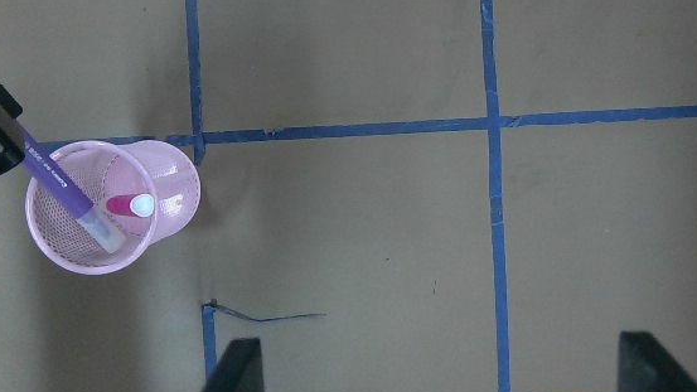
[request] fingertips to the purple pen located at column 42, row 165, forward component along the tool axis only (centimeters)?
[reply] 20.1 centimeters
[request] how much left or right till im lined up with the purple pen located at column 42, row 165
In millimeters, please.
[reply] Left by 228 millimeters
